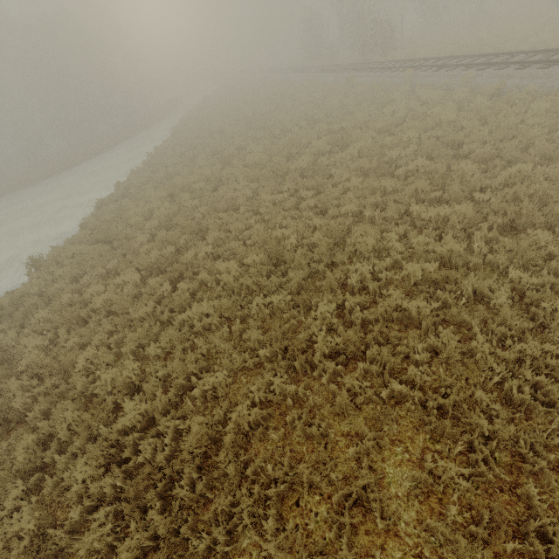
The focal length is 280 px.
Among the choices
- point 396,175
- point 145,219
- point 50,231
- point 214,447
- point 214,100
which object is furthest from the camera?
point 214,100

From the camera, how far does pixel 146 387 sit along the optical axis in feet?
18.7

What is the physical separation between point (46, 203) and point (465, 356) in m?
31.3

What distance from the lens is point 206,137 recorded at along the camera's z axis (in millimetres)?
22250

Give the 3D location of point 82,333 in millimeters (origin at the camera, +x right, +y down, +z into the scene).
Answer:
(-5376, 1466, 7629)

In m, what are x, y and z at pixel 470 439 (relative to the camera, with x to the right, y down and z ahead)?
(2.66, 2.23, 3.90)

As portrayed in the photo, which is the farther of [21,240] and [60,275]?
[21,240]

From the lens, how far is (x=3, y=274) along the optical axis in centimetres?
1437

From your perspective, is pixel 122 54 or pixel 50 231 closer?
pixel 50 231

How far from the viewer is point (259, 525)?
3.82 m

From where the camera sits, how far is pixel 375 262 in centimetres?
675

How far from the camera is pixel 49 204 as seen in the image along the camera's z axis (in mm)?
23391

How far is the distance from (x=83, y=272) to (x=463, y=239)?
1290 cm

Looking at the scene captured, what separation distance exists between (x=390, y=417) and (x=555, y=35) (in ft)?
74.0

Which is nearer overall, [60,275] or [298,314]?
[298,314]

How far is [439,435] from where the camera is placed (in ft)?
13.5

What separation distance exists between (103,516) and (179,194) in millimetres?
12264

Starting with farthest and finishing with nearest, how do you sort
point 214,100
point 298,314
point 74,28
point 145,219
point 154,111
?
1. point 154,111
2. point 74,28
3. point 214,100
4. point 145,219
5. point 298,314

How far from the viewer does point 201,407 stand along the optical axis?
18.0 ft

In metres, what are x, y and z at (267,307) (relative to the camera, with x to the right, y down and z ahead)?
(-0.30, 0.69, 7.02)

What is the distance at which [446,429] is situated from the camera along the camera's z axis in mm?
3904
